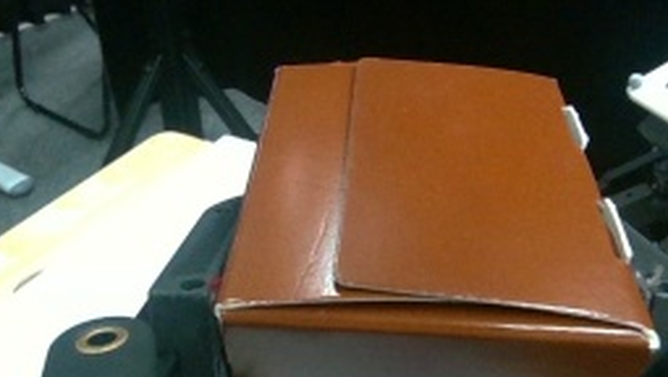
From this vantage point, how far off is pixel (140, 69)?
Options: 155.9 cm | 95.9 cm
155.9 cm

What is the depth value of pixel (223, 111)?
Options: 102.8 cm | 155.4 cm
155.4 cm

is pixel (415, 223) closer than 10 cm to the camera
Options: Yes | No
Yes

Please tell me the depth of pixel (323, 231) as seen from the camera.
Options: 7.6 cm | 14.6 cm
7.6 cm

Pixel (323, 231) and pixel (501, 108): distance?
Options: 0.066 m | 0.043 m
0.043 m

